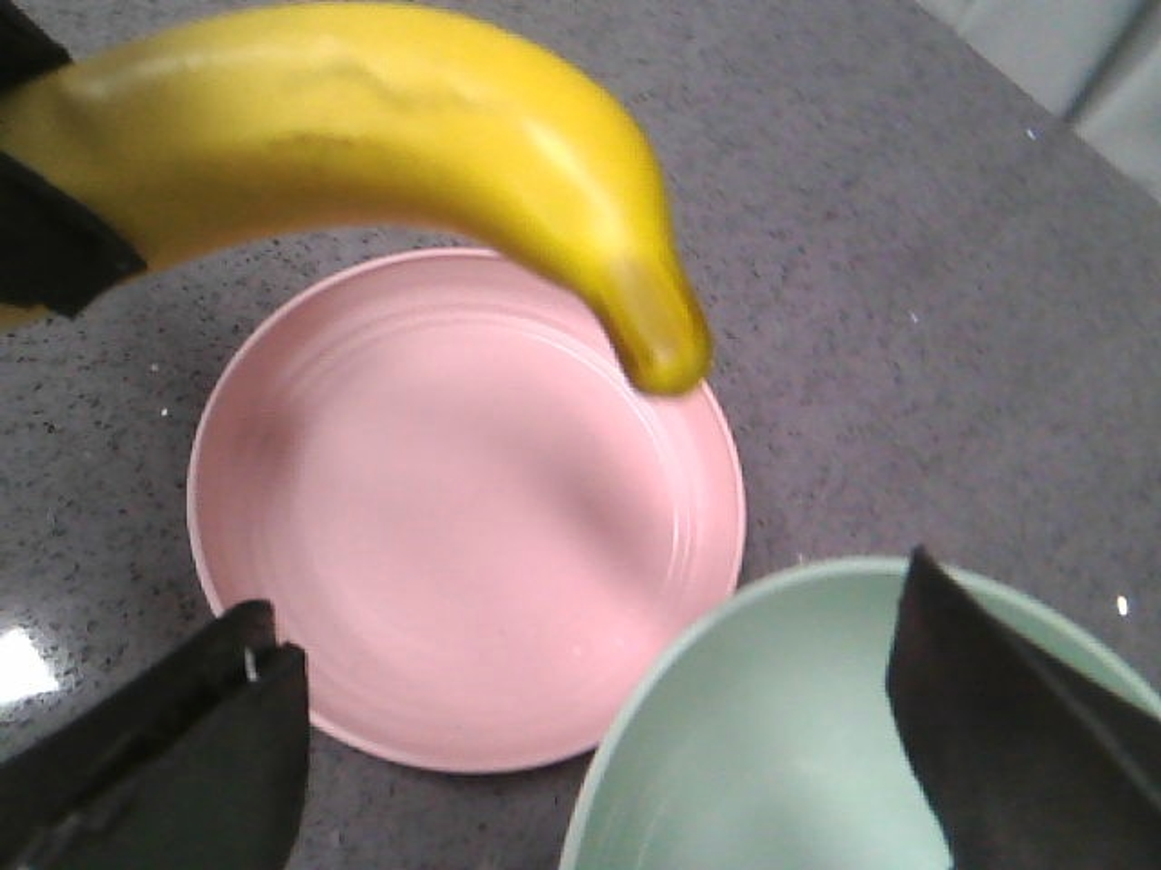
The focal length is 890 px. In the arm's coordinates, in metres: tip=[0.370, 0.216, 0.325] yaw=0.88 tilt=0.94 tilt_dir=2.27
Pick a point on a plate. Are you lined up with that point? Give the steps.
Plate: pixel (481, 530)
Spot straight below the gripper: (452, 849)
Error right in the picture ≈ 0.004 m
Error up in the picture ≈ 0.105 m
Picture right, in the arm's axes = (cos(yaw), sin(yaw)) = (cos(0.88), sin(0.88)) = (0.637, 0.771)
Picture up, in the arm's axes = (-sin(yaw), cos(yaw)) = (-0.771, 0.637)
Move = error right × picture right + error up × picture up = 0.004 × (0.637, 0.771) + 0.105 × (-0.771, 0.637) = (-0.078, 0.070) m
New position = tip + move = (0.370, 0.216) + (-0.078, 0.070) = (0.292, 0.286) m
Length of the move = √((-0.078)² + 0.070²) = 0.105 m
Lined up (within 0.02 m)? 0.105 ≥ 0.02, so no
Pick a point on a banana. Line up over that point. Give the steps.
Banana: pixel (224, 131)
Spot straight below the gripper: (452, 849)
Error right in the picture ≈ -0.066 m
Error up in the picture ≈ 0.102 m
Picture right, in the arm's axes = (cos(yaw), sin(yaw)) = (cos(0.88), sin(0.88)) = (0.637, 0.771)
Picture up, in the arm's axes = (-sin(yaw), cos(yaw)) = (-0.771, 0.637)
Move = error right × picture right + error up × picture up = -0.066 × (0.637, 0.771) + 0.102 × (-0.771, 0.637) = (-0.121, 0.014) m
New position = tip + move = (0.370, 0.216) + (-0.121, 0.014) = (0.249, 0.230) m
Length of the move = √((-0.121)² + 0.014²) = 0.122 m
Lined up to begin with (within 0.02 m)? 0.122 ≥ 0.02, so no
